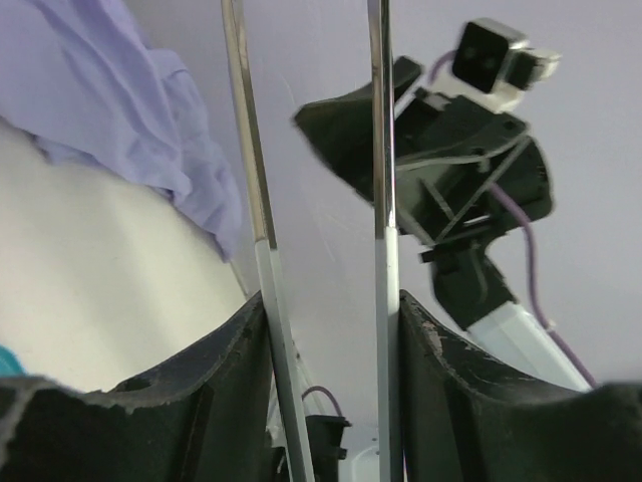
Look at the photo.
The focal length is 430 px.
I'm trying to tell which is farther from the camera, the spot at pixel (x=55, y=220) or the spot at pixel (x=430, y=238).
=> the spot at pixel (x=55, y=220)
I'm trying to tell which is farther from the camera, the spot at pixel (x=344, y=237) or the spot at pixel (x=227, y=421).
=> the spot at pixel (x=344, y=237)
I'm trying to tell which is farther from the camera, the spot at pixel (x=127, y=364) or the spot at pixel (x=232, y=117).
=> the spot at pixel (x=232, y=117)
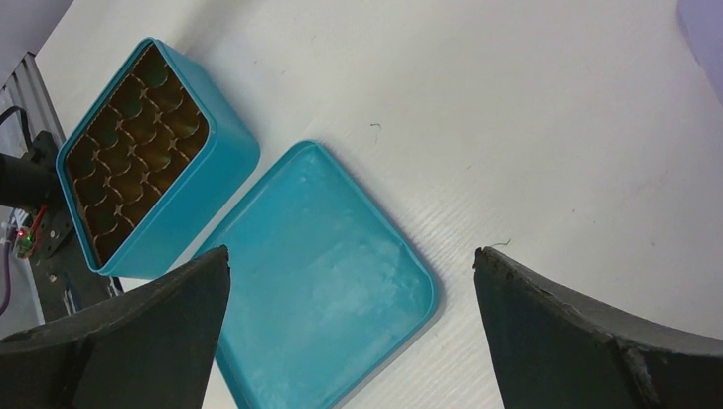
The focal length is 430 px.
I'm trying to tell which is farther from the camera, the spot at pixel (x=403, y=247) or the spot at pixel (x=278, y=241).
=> the spot at pixel (x=278, y=241)
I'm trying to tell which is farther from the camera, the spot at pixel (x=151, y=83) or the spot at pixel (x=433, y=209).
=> the spot at pixel (x=151, y=83)
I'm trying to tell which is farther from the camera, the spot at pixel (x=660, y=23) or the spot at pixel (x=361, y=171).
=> the spot at pixel (x=361, y=171)
